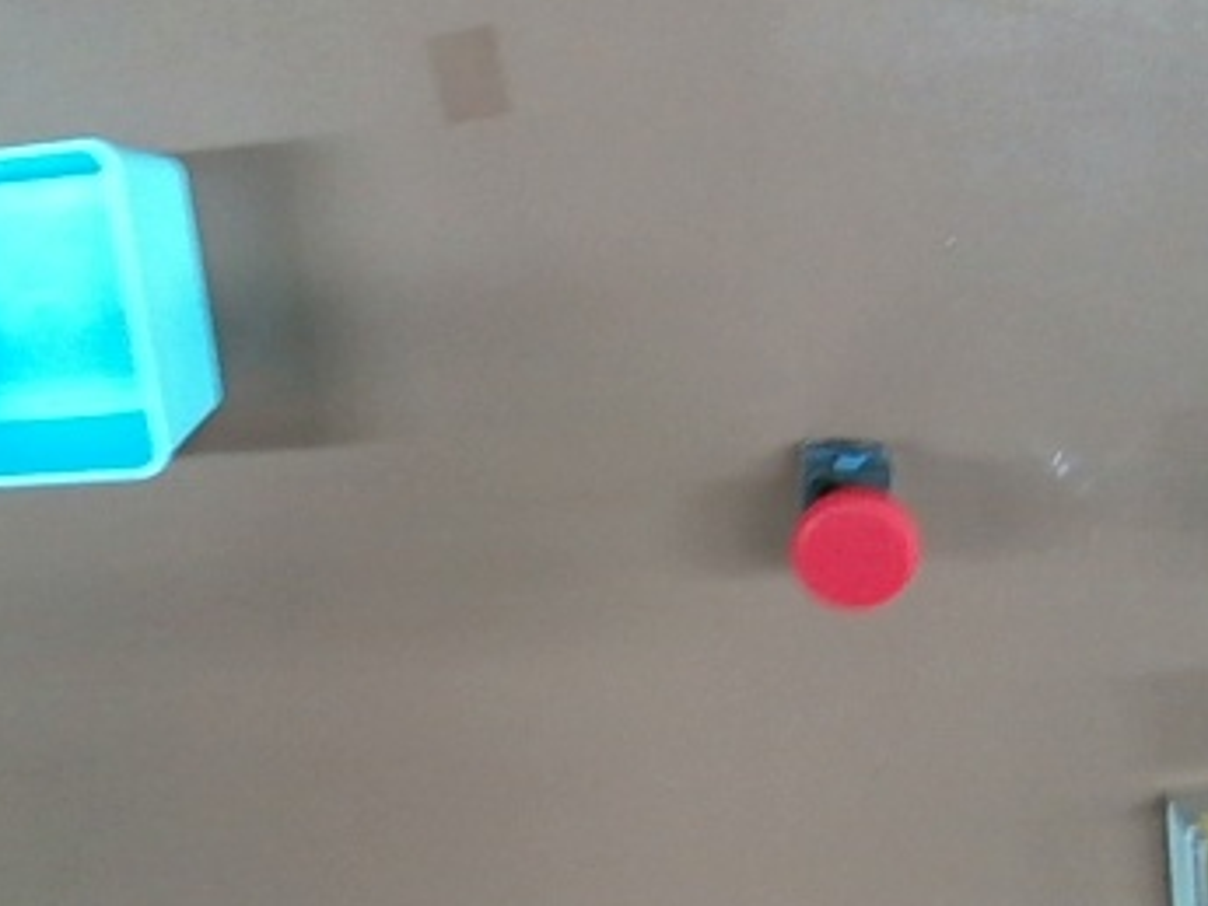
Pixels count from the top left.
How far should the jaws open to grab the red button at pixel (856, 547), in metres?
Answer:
0.038 m.
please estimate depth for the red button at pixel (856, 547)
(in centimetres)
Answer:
41.5 cm.
